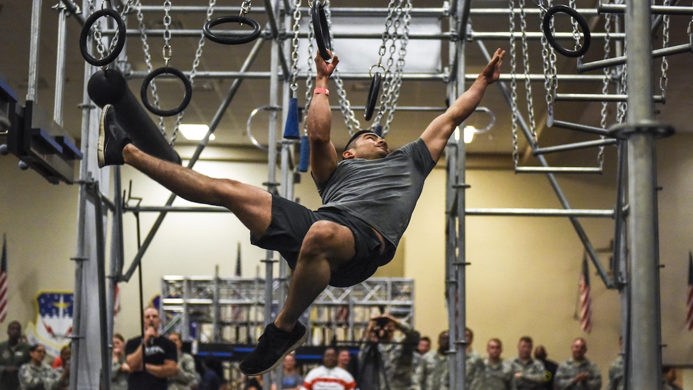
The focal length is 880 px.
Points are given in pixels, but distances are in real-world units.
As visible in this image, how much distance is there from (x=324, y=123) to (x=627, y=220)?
12.5 feet

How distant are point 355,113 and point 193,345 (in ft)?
12.8

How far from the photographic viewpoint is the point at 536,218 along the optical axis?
1571 centimetres

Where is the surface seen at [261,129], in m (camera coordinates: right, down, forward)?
(-1.42, -1.10, 14.60)

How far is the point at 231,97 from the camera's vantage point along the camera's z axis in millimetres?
6434

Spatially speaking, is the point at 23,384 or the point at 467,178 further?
the point at 467,178

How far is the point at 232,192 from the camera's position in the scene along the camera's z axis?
3.64 meters

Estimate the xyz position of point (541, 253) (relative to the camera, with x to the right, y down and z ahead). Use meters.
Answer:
(3.47, 1.05, 15.58)

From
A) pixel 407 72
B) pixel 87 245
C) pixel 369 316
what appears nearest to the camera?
pixel 87 245

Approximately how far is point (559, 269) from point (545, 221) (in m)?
0.89

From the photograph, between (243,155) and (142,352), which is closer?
(142,352)

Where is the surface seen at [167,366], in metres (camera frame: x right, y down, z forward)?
(-1.45, 1.38, 7.09)

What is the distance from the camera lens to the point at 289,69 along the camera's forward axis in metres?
6.85

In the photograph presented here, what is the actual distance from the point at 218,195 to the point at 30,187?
13026 mm

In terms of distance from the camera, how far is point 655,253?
2.35 meters

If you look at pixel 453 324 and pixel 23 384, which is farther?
pixel 23 384

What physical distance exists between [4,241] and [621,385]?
35.5 feet

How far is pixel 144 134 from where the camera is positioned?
481 centimetres

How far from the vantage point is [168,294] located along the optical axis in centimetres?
1284

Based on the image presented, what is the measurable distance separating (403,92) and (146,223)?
6.07 metres

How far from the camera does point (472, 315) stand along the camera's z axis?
15.4m

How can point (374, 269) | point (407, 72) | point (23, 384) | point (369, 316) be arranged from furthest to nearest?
point (369, 316), point (23, 384), point (407, 72), point (374, 269)

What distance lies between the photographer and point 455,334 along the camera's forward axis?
628 cm
